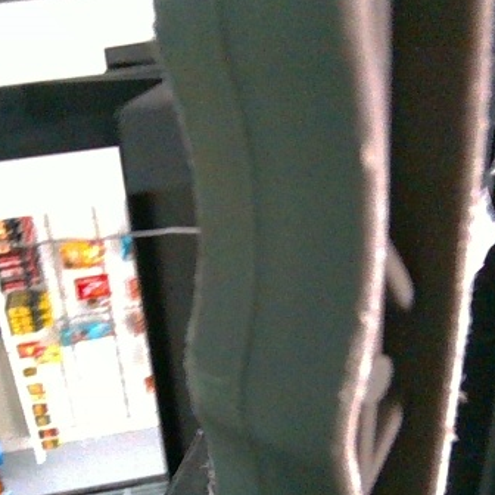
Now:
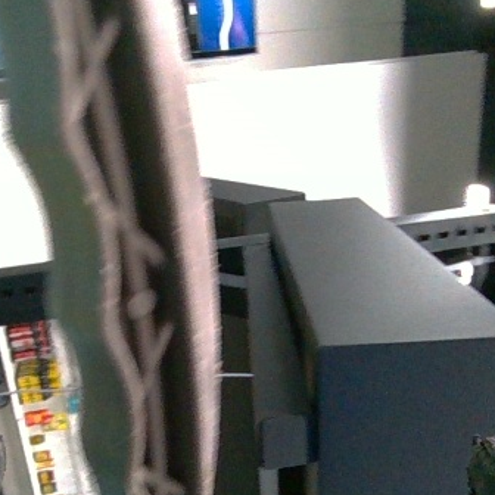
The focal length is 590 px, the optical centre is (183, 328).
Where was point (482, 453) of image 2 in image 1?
on the gripper
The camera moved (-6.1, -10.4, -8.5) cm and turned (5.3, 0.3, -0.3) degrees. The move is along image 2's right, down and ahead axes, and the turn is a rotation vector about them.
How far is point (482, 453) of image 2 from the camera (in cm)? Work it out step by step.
Match in image 1: it moves with the camera, so can't triangulate
Depth by eye ~ 9.6 cm
